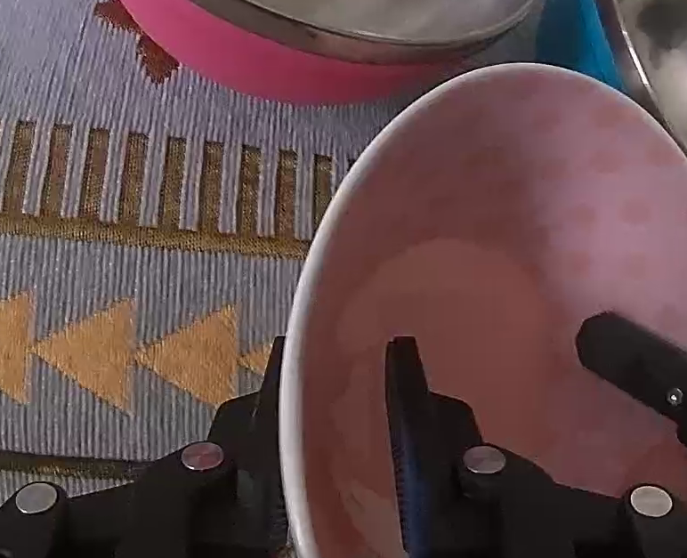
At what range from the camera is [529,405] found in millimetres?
163

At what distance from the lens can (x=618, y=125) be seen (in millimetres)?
123

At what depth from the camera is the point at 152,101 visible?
13.8 cm

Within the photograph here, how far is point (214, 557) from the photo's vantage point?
7.0cm

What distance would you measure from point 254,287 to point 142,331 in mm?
32

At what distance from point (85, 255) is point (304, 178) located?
6.4cm

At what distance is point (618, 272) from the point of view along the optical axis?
0.153 meters

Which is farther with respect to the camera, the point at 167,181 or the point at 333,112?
the point at 333,112

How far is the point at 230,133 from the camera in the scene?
146 mm

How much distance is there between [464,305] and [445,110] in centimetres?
6.9

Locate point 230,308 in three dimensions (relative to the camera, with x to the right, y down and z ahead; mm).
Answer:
(-29, 8, 141)

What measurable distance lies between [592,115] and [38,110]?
0.145 meters

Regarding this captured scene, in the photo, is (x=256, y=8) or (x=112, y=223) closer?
(x=256, y=8)

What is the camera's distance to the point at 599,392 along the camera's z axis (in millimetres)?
160

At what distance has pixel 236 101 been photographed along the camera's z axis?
148 millimetres

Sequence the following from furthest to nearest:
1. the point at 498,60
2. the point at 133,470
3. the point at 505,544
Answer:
the point at 498,60, the point at 133,470, the point at 505,544

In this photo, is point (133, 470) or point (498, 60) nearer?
point (133, 470)

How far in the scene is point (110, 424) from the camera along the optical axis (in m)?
0.125

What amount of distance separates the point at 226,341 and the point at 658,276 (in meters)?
0.125

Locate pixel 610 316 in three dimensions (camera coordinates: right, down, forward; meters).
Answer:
(0.081, 0.013, 0.154)

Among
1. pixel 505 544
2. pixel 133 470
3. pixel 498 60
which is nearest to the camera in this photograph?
pixel 505 544

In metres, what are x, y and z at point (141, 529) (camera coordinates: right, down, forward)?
(-0.027, 0.034, 0.065)

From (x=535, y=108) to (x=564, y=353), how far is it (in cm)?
8.4
